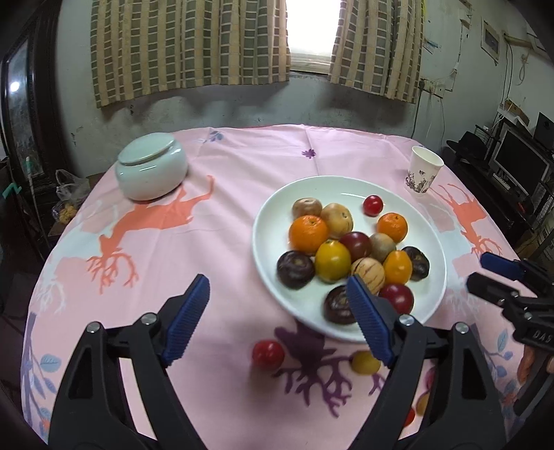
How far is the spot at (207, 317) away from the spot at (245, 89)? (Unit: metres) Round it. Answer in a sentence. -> The actual distance between the spot at (207, 317) and the spot at (245, 89) is close to 0.92 meters.
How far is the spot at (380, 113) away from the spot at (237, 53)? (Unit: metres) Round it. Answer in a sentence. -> The actual distance between the spot at (380, 113) and the spot at (237, 53) is close to 0.75 meters.
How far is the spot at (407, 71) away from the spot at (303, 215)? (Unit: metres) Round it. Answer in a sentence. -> The actual distance between the spot at (407, 71) and the spot at (303, 215) is close to 0.91 meters.
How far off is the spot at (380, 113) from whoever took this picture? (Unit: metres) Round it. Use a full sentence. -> The camera's distance to the spot at (380, 113) comes out to 0.90 meters.
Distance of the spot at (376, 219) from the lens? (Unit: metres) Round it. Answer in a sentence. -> The distance from the camera to the spot at (376, 219) is 0.30 meters.
